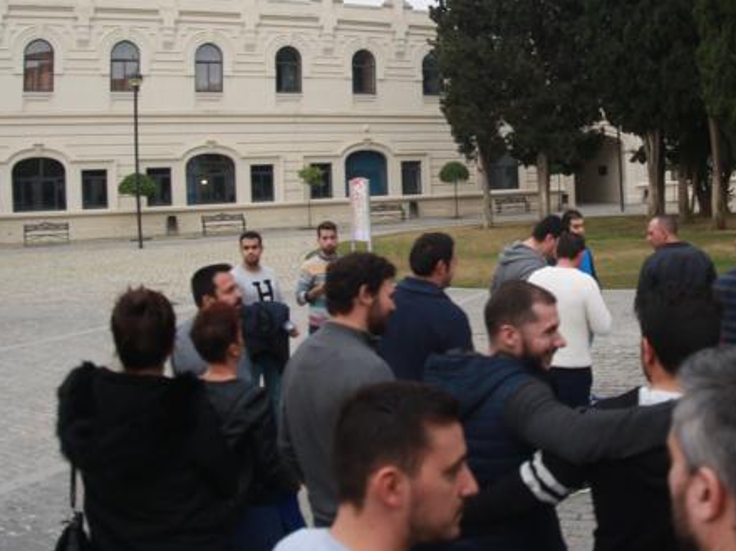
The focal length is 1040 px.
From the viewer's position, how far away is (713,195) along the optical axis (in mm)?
31951

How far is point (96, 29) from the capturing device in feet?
156

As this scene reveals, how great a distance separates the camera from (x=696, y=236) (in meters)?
28.0

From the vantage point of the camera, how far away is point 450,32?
37.5m

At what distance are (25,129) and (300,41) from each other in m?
11.9

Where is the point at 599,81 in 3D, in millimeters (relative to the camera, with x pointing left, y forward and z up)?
(-7164, 31683, 6041)

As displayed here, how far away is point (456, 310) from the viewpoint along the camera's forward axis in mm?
5472

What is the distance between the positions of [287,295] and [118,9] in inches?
1150

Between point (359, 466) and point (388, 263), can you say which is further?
point (388, 263)

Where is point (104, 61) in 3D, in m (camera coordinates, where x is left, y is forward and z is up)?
(10.70, 47.55, 9.06)

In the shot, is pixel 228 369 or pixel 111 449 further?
pixel 228 369

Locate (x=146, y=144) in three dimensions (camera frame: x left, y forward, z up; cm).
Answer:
(901, 4738, 555)

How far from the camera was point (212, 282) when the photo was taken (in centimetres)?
690

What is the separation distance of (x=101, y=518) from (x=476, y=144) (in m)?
35.3

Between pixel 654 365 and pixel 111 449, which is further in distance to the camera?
pixel 111 449

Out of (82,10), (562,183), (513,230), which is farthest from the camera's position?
(562,183)

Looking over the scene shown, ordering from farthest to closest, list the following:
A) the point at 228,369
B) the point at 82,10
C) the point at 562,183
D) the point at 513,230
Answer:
the point at 562,183 → the point at 82,10 → the point at 513,230 → the point at 228,369

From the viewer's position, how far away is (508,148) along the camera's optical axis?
36.6m

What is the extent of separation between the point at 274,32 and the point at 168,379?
46562 mm

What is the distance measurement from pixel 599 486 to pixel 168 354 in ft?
5.48

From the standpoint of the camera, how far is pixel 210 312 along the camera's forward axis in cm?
447

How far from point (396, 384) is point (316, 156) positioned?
1839 inches

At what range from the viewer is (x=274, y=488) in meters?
4.37
